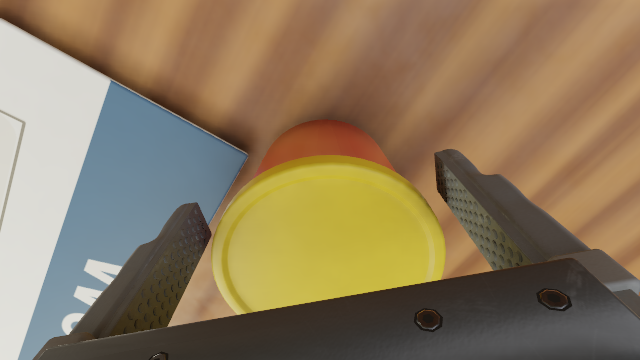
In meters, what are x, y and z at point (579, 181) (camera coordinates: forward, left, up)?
(0.228, -0.183, -0.001)

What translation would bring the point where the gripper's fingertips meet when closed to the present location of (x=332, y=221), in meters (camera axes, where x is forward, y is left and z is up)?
(-0.018, -0.007, -0.010)

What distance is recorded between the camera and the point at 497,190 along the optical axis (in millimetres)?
105

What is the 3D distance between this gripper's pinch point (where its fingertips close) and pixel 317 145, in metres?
0.024

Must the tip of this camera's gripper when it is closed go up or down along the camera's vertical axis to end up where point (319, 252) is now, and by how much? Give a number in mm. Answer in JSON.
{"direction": "down", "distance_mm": 24}

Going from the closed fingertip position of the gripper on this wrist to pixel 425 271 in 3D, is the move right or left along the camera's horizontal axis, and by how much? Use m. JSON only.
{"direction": "right", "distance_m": 0.050}

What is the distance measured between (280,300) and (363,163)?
0.079 m

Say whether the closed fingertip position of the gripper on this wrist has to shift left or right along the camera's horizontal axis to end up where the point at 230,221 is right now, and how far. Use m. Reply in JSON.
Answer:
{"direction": "left", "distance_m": 0.035}

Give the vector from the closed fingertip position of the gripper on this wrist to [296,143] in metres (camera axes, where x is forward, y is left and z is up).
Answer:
(0.013, 0.010, 0.026)

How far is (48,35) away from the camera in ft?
0.599

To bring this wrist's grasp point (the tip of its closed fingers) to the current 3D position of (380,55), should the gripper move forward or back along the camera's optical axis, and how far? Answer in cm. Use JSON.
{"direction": "forward", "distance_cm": 3.7}

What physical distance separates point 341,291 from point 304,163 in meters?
0.068

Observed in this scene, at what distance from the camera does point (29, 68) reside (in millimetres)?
180

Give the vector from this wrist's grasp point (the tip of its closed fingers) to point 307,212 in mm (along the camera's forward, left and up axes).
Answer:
(-20, 3, -6)

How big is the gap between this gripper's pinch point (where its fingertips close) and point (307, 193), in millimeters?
24

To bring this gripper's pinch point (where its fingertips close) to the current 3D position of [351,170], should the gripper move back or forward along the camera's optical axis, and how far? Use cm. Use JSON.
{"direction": "back", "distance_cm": 3.0}

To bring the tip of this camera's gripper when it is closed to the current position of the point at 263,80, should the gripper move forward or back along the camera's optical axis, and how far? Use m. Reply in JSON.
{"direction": "forward", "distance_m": 0.042}

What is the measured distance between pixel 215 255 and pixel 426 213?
0.091 metres

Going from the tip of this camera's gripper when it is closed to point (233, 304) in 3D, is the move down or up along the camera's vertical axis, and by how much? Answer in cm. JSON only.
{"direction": "down", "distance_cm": 5.1}

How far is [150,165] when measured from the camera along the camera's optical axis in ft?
0.679
